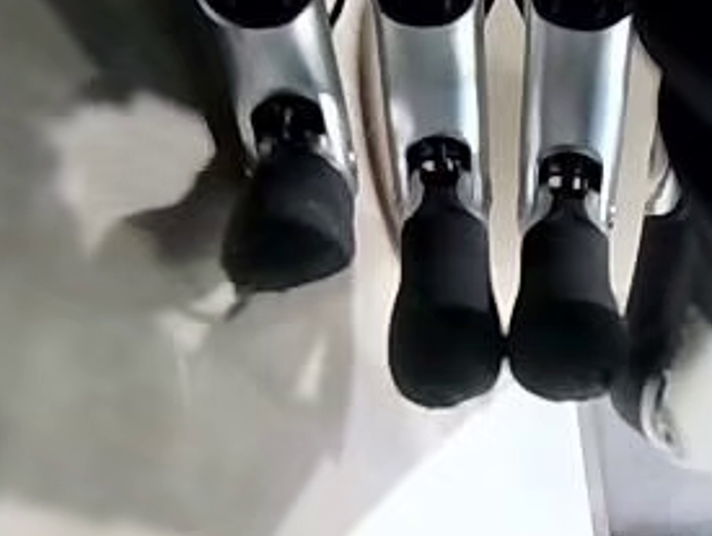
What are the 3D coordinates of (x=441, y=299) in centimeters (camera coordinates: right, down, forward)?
(1.4, 0.5, 13.1)

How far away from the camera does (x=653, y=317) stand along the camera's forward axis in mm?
111

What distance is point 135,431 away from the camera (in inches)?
5.27

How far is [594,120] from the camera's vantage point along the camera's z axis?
0.130 m

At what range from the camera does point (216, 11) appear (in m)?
0.125

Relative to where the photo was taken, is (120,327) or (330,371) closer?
(120,327)

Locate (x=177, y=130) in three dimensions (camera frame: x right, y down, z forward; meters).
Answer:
(-0.027, -0.021, 0.134)

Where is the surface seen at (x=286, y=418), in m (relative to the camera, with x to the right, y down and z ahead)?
(-0.013, 0.028, 0.156)

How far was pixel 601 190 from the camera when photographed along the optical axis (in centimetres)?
13.6

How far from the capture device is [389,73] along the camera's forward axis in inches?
5.51

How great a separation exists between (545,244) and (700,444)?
0.041 m

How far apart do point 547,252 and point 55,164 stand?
2.87 inches

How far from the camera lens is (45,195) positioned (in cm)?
12.0

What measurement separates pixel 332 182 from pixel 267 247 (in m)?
0.017

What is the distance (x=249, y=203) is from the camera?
0.410 feet

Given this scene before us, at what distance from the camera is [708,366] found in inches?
3.82

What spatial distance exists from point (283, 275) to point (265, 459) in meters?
0.042

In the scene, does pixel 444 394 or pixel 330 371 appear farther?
pixel 330 371

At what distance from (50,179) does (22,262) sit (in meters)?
0.012

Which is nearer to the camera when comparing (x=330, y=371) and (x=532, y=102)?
(x=532, y=102)

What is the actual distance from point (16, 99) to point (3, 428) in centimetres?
4.3
